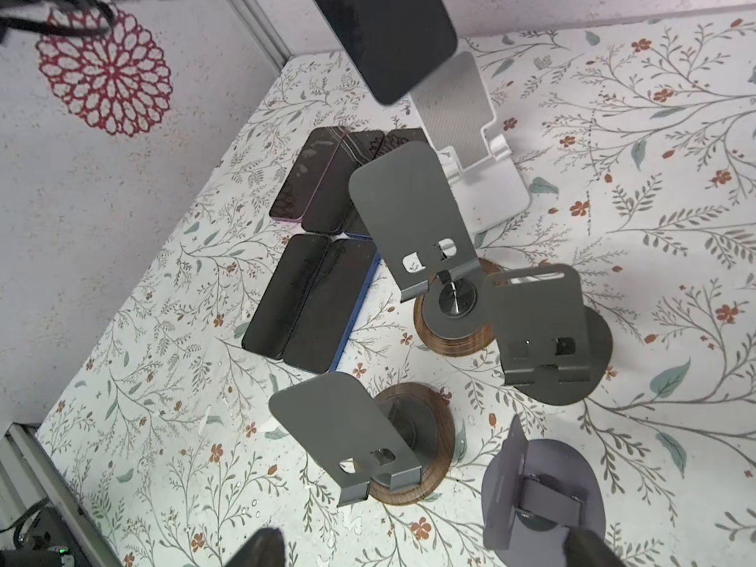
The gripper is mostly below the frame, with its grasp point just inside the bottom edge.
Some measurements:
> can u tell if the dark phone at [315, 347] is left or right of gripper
Left.
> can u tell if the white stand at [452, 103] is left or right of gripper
Right.
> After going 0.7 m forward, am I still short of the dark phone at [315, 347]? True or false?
False.
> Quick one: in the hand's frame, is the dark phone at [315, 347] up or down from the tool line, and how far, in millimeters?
Down by 136 mm.
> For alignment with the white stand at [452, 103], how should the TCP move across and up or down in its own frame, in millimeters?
Right by 28 mm, then up by 77 mm.
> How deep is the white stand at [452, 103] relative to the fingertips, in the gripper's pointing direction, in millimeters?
Roughly 346 mm.
